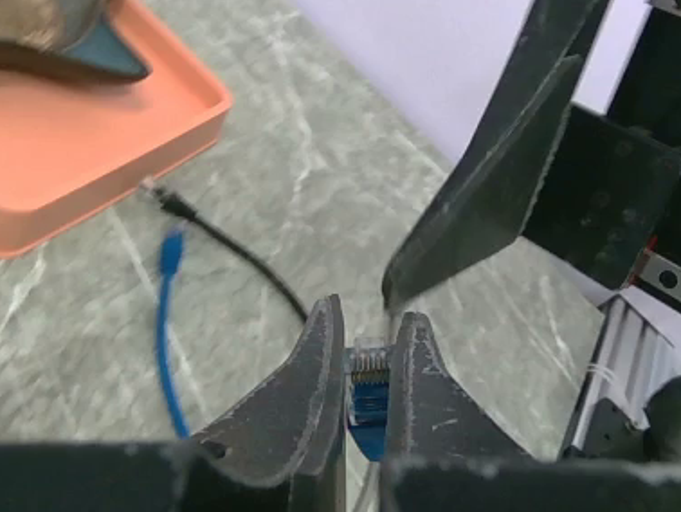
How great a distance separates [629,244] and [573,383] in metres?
0.472

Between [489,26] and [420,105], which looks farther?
[420,105]

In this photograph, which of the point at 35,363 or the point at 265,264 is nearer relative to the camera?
the point at 35,363

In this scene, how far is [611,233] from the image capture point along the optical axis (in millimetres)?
217

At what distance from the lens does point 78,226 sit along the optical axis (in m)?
0.457

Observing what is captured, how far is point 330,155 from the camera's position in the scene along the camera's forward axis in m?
0.656

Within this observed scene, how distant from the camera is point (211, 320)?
46.9cm

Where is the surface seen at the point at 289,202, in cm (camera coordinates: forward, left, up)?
(58.2, 4.1, 4.3)

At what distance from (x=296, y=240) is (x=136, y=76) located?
0.167m

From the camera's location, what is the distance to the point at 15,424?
1.201 ft

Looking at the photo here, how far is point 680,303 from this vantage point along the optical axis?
0.217 metres

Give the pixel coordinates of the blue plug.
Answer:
(364, 399)

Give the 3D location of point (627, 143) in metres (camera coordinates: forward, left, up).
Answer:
(0.208, -0.088, 0.034)

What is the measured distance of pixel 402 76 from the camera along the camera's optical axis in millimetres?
809

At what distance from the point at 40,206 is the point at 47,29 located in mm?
163

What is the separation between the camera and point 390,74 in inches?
32.09

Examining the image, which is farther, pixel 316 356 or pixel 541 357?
pixel 541 357
